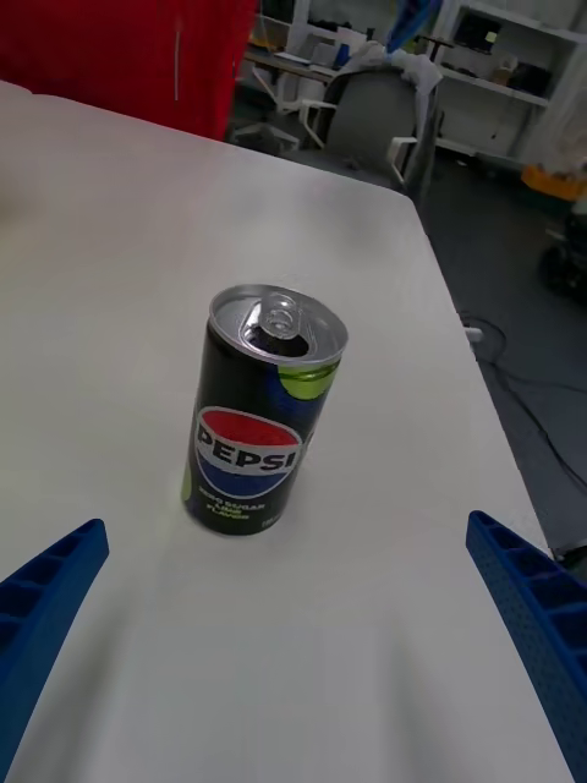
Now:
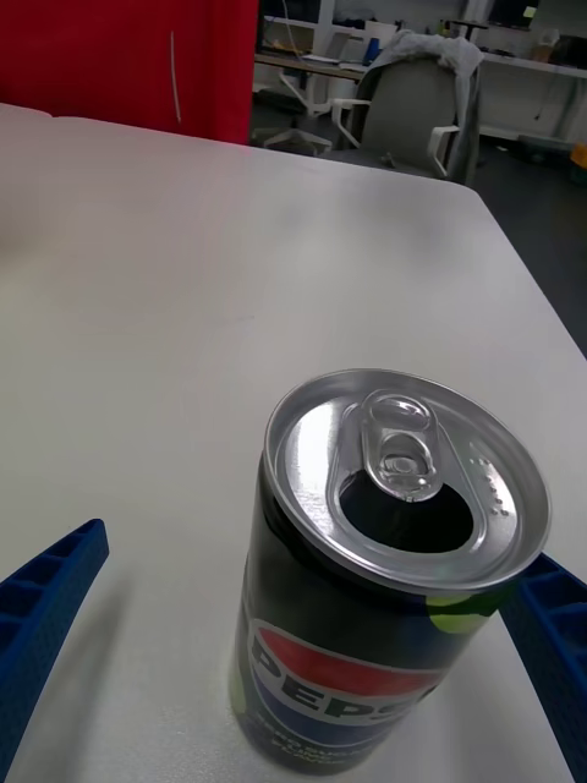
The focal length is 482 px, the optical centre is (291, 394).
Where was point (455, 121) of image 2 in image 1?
[414, 133]
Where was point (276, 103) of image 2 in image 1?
[247, 96]
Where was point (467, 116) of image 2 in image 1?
[425, 130]
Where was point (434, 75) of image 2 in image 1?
[397, 87]
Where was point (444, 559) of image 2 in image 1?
[289, 358]
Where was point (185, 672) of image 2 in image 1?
[153, 484]
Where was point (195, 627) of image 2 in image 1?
[160, 462]
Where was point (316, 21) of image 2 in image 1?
[290, 20]
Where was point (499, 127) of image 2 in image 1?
[459, 142]
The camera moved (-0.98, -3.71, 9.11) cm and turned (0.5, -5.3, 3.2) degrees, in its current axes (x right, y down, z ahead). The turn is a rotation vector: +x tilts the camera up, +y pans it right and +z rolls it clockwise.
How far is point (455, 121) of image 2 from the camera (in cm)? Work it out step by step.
Match in image 1: (414, 133)
Lens distortion: small
Without the rotation = (414, 133) rotated by (-0.5, 5.3, -3.2) degrees = (447, 124)
Disparity in x = 447 − 455 = -8 px, too small to triangulate
Depth ≈ 206.6 cm
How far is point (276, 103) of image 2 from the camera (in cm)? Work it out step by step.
Match in image 1: (247, 96)
Lens distortion: small
Without the rotation = (247, 96) rotated by (-0.5, 5.3, -3.2) degrees = (276, 105)
Disparity in y = 105 − 103 = 2 px, too small to triangulate
Depth ≈ 369.6 cm
